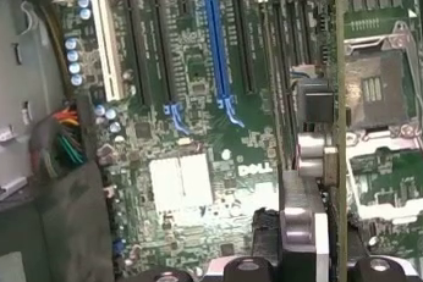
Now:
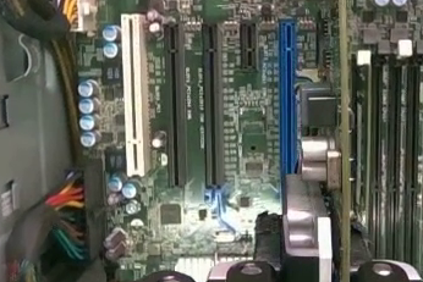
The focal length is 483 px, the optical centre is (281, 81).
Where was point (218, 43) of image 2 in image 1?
[161, 1]
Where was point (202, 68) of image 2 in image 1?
[152, 21]
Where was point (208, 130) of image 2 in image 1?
[162, 64]
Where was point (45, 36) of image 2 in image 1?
[38, 3]
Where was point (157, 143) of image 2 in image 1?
[126, 77]
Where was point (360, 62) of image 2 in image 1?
[260, 0]
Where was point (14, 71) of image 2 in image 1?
[20, 28]
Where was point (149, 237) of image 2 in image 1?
[129, 148]
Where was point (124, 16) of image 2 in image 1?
out of view
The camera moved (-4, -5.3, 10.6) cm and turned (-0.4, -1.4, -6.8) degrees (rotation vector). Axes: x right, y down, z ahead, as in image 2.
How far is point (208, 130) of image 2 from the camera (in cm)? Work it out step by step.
In image 1: (162, 64)
Lens distortion: small
With the camera's turn undone = (162, 64) rotated by (0.4, 1.4, 6.8) degrees = (177, 48)
Parallax in y = 48 - 130 = -82 px
Pixels from centre = 48 - 81 = -33 px
Depth = (focal length * move down - pixels from centre * move ahead) / parallax = (483 * (-5.3) - (-33) * 10.6) / (-82) = (-2559.9 - (-349.8)) / (-82) = -2210.1 / (-82) = 27.0 cm
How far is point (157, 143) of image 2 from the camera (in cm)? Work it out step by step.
In image 1: (126, 77)
Lens distortion: small
With the camera's turn undone = (126, 77) rotated by (0.4, 1.4, 6.8) degrees = (141, 56)
Parallax in y = 56 - 143 = -87 px
Pixels from centre = 56 - 81 = -25 px
Depth = (focal length * move down - pixels from centre * move ahead) / parallax = (483 * (-5.3) - (-25) * 10.6) / (-87) = (-2559.9 - (-265)) / (-87) = -2294.9 / (-87) = 26.4 cm
